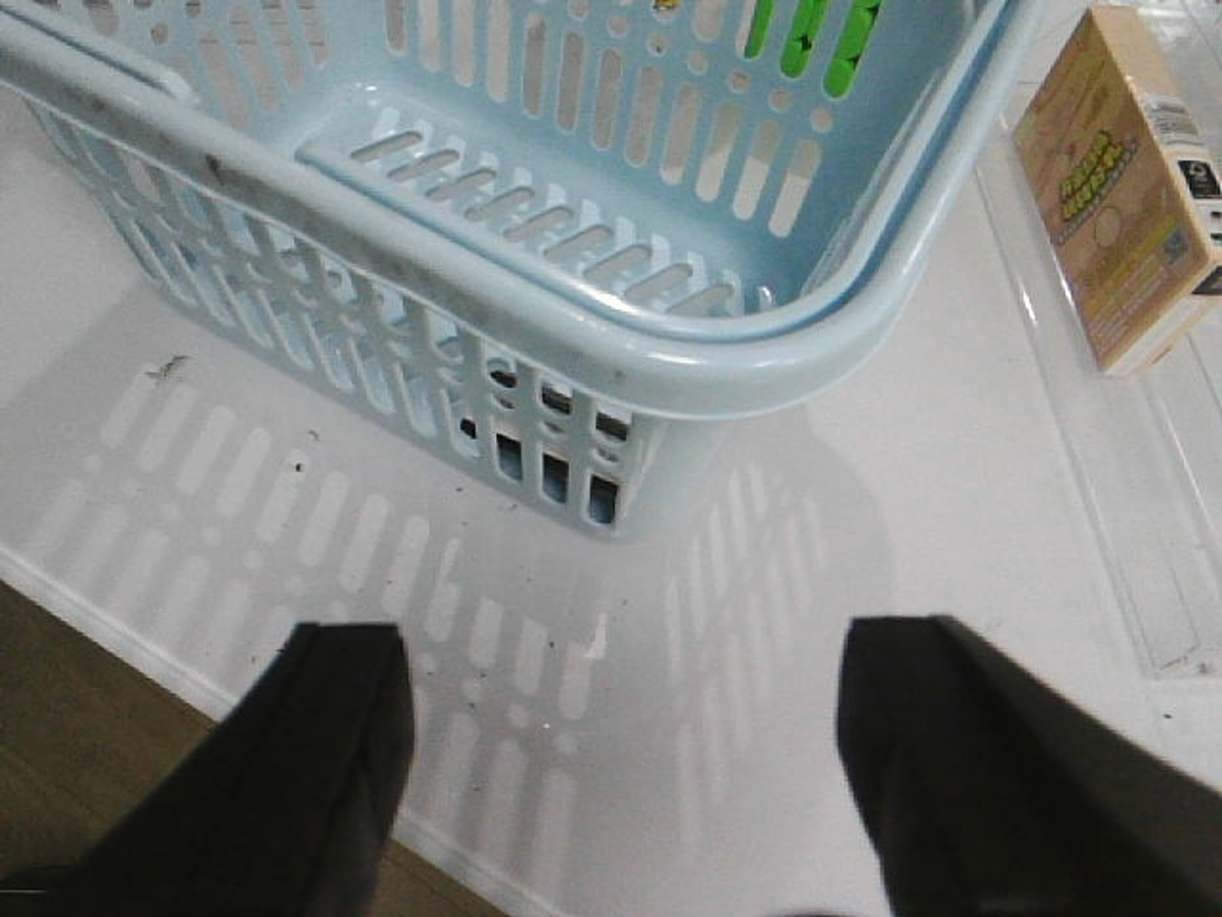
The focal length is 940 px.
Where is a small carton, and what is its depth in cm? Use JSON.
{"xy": [1117, 163], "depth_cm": 42.2}
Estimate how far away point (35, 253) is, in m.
0.419
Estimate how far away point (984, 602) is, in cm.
38.3
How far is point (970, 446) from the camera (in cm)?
41.9
